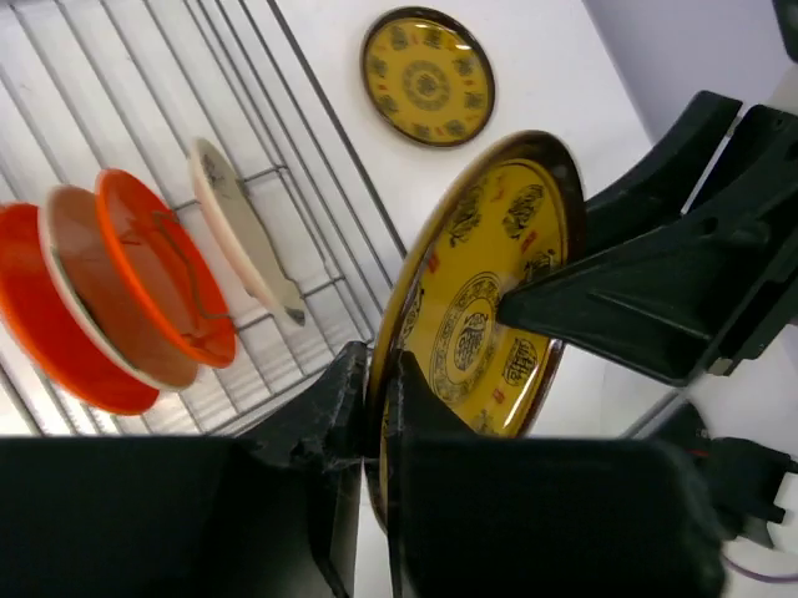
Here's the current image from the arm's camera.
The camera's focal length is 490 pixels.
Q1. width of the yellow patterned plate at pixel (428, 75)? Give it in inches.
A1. 5.8 inches

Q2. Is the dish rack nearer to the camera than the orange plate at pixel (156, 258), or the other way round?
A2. the orange plate

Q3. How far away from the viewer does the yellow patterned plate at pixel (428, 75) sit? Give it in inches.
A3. 19.8 inches

